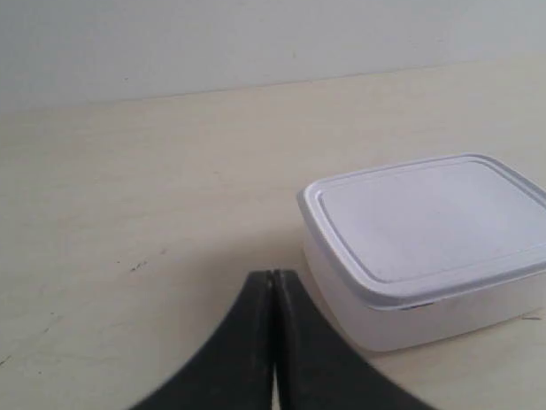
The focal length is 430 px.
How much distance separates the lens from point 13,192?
0.461 metres

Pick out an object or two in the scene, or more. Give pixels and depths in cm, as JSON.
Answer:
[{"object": "container", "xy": [429, 243], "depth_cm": 30.3}, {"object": "table", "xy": [138, 264], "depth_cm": 37.6}]

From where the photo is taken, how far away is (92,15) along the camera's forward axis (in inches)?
22.08

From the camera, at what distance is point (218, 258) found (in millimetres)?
379

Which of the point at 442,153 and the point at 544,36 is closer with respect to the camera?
the point at 442,153

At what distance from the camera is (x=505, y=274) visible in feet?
0.922

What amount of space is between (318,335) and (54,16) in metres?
0.610

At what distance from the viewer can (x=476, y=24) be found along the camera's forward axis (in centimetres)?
70.5

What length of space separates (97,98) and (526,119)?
591mm

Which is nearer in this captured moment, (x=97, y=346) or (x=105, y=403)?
(x=105, y=403)

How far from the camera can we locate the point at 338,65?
0.691 metres

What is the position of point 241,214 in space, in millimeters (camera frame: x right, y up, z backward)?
(-31, -10, -427)

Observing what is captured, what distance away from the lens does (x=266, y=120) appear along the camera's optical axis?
0.585 meters

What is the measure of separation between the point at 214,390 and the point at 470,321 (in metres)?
0.288

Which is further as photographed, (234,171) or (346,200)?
(234,171)

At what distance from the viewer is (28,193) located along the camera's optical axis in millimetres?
459

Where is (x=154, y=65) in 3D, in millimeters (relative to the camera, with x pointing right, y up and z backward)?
(-171, 202, -621)

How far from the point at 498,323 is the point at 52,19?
596 millimetres
